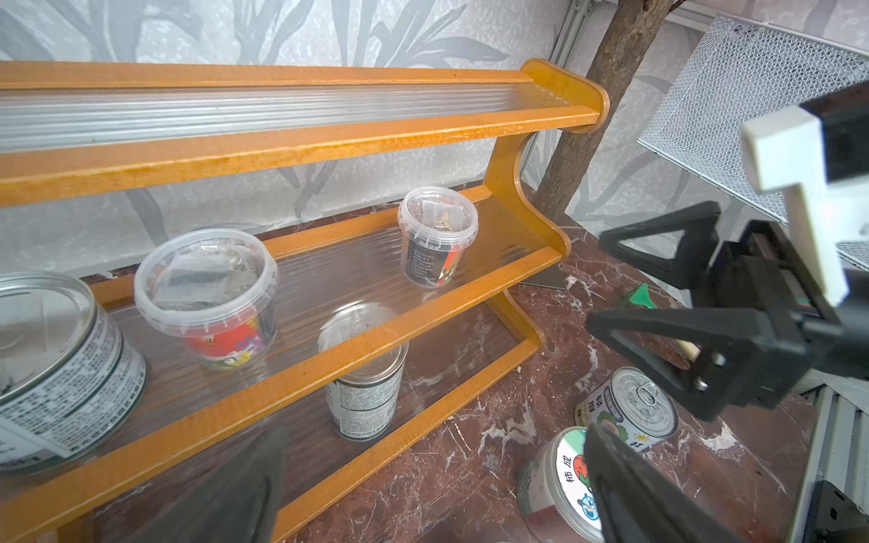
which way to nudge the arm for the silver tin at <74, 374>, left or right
Left
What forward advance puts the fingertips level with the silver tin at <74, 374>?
4.5 cm
